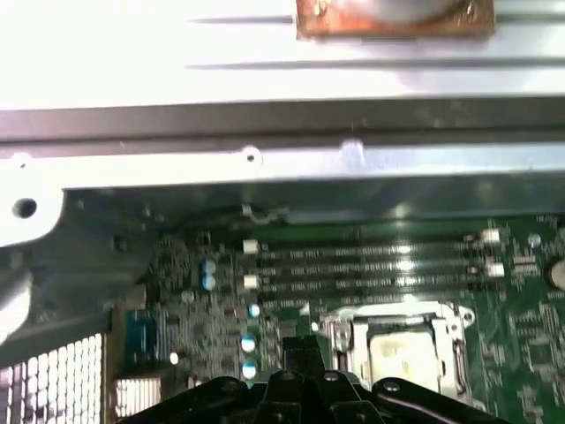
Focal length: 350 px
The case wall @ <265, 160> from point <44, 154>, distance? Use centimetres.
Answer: 5.2 cm
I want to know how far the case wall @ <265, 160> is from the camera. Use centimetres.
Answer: 7.9 cm
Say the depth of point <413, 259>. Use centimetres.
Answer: 22.5 cm
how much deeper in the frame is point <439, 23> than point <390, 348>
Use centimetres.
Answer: 5.9 cm
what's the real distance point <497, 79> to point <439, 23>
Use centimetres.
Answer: 6.3 cm
